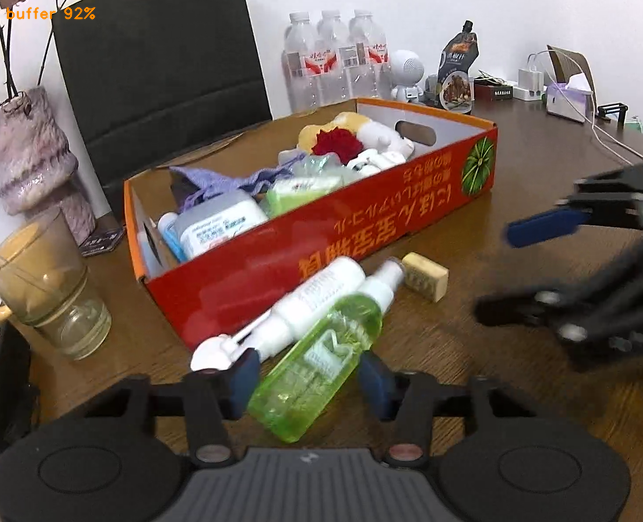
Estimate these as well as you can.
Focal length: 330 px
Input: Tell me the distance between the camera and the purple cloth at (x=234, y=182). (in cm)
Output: 25.4
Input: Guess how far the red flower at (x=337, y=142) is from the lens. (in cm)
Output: 33.8
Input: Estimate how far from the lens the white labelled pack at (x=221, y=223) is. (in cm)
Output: 21.6
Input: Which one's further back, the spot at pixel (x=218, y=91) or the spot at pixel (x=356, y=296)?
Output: spot at pixel (x=218, y=91)
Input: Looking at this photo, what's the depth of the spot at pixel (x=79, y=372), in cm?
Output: 19.4
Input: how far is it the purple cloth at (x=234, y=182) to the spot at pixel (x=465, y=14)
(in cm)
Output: 80.1
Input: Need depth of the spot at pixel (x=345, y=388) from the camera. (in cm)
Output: 16.6
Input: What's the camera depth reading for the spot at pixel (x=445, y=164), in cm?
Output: 24.1
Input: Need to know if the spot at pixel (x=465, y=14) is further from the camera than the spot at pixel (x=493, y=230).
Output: Yes
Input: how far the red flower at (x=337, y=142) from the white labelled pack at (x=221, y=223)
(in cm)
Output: 18.1
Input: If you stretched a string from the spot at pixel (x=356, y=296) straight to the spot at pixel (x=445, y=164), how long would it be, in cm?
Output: 14.0
